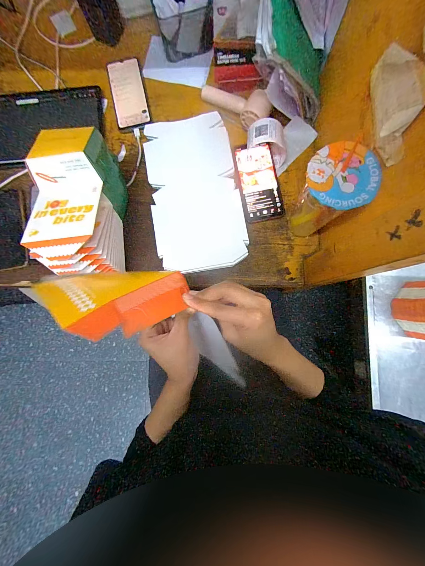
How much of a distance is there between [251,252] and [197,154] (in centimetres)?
23.7

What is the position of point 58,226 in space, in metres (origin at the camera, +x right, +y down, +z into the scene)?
(-0.229, -0.084, 0.342)

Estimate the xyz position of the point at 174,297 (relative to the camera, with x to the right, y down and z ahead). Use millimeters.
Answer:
(-43, 16, 263)

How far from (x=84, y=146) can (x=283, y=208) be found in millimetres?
364

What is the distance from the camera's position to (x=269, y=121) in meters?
0.442

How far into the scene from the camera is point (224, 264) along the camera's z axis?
0.463 meters

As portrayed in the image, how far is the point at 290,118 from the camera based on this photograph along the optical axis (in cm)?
46.6

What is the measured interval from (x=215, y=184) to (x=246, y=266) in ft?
0.608

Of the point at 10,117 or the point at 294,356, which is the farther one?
the point at 10,117

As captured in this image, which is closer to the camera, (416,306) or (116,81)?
(416,306)

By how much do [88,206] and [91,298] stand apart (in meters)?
0.195

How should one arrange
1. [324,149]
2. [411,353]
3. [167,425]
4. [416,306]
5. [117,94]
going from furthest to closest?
[117,94] > [411,353] > [416,306] > [167,425] > [324,149]

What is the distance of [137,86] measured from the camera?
503 millimetres

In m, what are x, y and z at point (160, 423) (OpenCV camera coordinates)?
(-0.076, 0.204, 0.333)

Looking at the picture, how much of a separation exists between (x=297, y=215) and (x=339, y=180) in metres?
0.124

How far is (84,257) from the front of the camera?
0.359 meters

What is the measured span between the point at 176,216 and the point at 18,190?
344 millimetres

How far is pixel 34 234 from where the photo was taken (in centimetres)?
33.8

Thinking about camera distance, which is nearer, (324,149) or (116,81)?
(324,149)

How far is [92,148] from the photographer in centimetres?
36.7

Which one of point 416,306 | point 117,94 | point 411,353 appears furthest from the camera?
point 117,94

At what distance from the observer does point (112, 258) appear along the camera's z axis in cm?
41.3

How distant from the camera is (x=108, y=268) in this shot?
40.6cm
